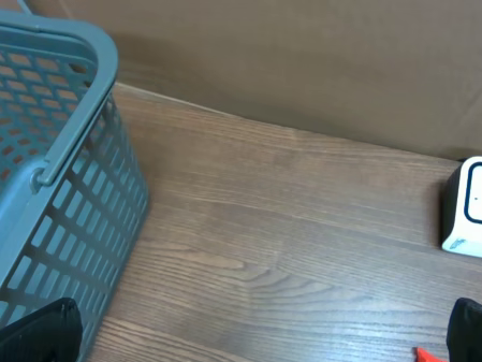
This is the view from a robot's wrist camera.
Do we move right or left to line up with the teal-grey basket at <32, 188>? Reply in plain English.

With the gripper as reference, the teal-grey basket at <32, 188> sits to the left.

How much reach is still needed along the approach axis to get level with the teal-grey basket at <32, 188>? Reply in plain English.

The teal-grey basket at <32, 188> lies ahead of the gripper tips, along the gripper axis, by 17.9 centimeters.

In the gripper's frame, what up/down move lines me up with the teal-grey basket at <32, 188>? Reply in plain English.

The gripper's vertical error to the teal-grey basket at <32, 188>, expressed in its own frame, is 4.5 centimeters down.

